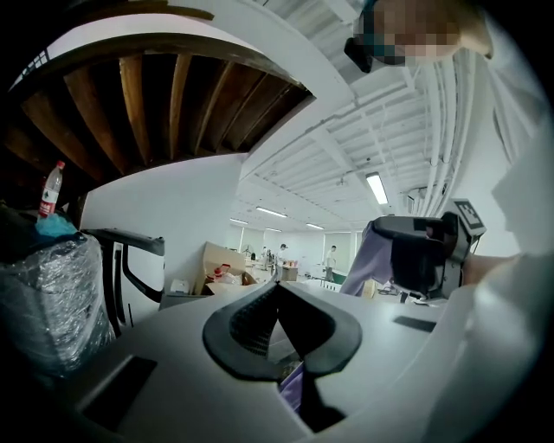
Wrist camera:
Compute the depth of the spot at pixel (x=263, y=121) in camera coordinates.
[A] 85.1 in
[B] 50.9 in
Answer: [B] 50.9 in
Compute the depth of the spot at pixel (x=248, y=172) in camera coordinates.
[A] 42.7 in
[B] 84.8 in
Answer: [B] 84.8 in
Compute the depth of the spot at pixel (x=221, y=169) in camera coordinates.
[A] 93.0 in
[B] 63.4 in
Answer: [B] 63.4 in
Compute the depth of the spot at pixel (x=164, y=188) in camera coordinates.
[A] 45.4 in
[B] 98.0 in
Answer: [A] 45.4 in
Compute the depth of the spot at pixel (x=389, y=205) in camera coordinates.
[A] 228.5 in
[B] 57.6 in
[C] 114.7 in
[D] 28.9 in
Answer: [C] 114.7 in
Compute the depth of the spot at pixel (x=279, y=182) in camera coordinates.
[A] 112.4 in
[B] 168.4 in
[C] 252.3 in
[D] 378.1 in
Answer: [A] 112.4 in
